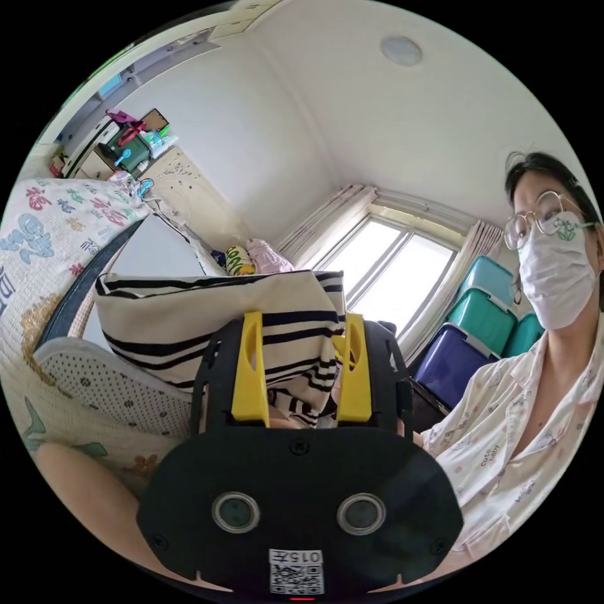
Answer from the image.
Taking point [464, 316] as the reference, point [248, 189] is farther away by 1.61 m.
Of point [203, 166] and point [338, 211], nearest the camera position is point [203, 166].
The distance from the camera to point [210, 256] is 2.31 m.
Point [211, 269] is at a depth of 1.70 m.
Point [341, 212] lies at roughly 2.89 m from the camera.
The real-world distance between point [464, 316] and point [248, 189] is approximately 3.39 m.
Taking depth into account, point [210, 256] and point [341, 212] are 2.32 m apart.
